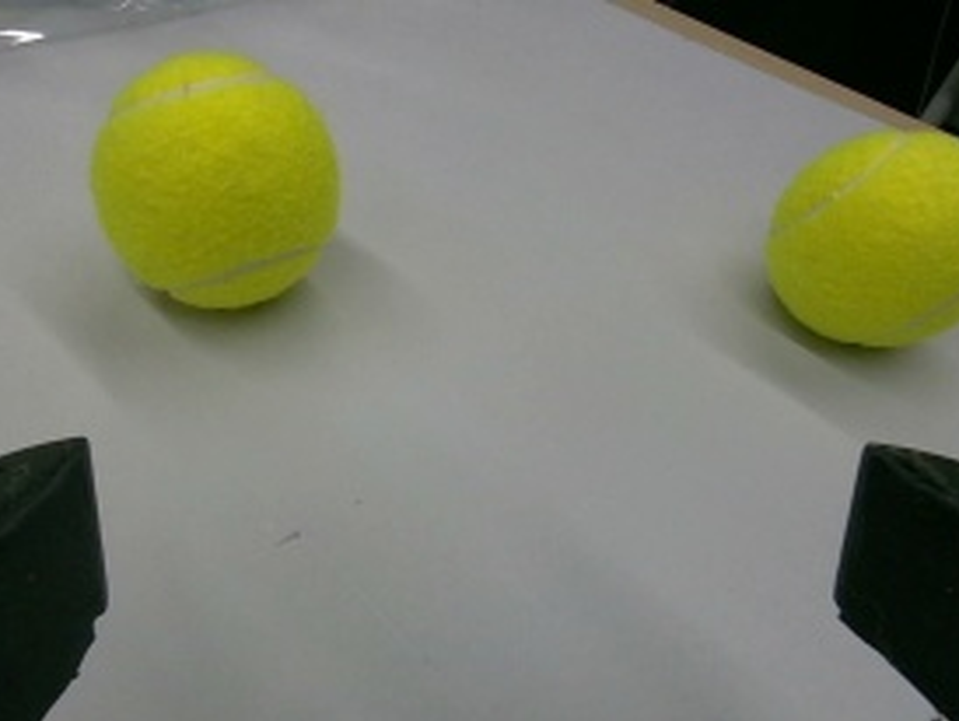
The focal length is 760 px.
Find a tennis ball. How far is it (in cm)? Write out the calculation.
Location: (894, 236)
Edge pixels: (892, 131), (892, 344)
Apparent size = 344 − 131 = 213 px
Actual size ≈ 6.2 cm
Distance = focal length × actual size / apparent size = 760 × 6.2 / 213 = 22.1 cm
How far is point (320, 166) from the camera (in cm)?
19.6
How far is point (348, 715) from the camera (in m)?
0.153
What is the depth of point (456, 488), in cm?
19.4
